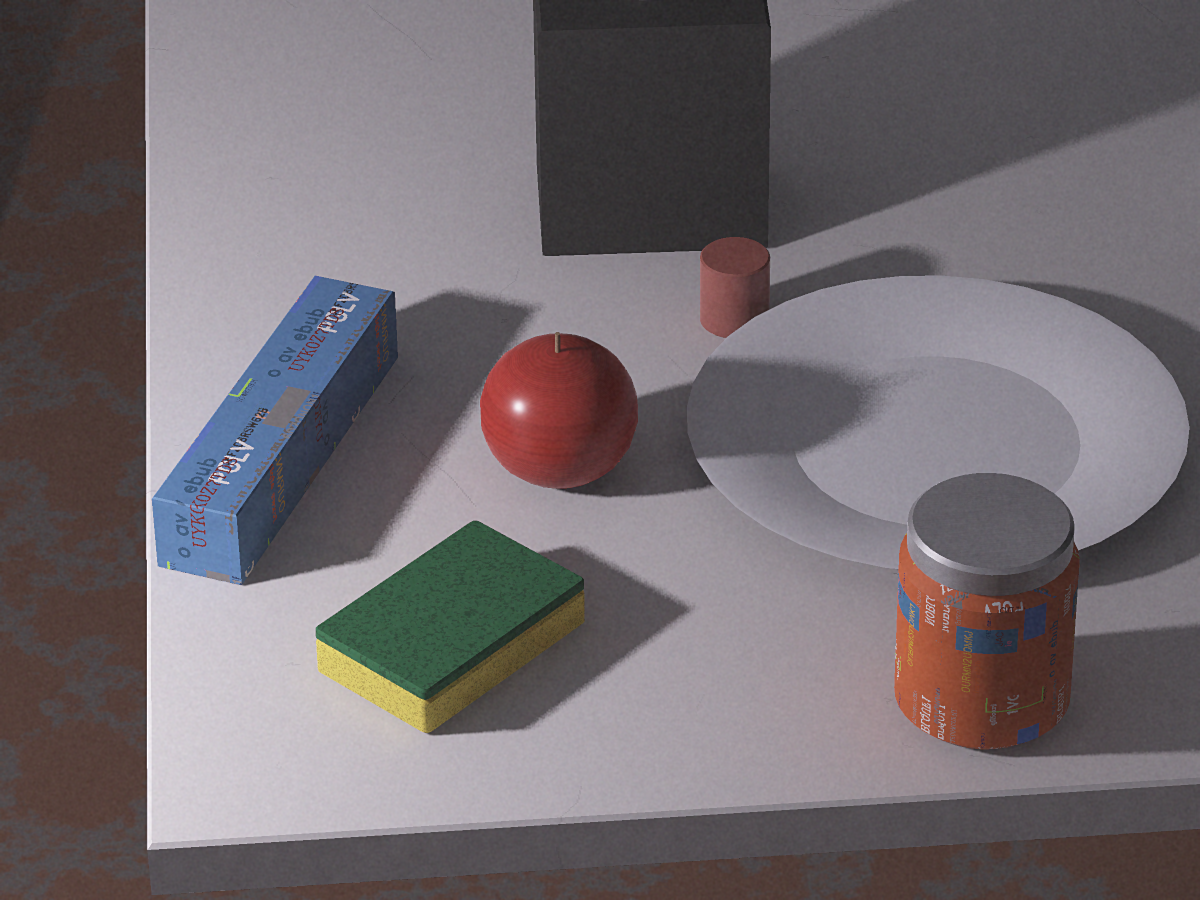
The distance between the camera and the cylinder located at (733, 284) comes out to two hundred twenty centimetres.
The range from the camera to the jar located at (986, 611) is one hundred ninety-two centimetres.
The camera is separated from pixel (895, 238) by two hundred twenty-nine centimetres.
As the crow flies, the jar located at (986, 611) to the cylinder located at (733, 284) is thirty-four centimetres.
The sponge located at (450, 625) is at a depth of two hundred centimetres.
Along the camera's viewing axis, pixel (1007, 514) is one hundred ninety-four centimetres out.
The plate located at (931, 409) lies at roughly two hundred sixteen centimetres from the camera.
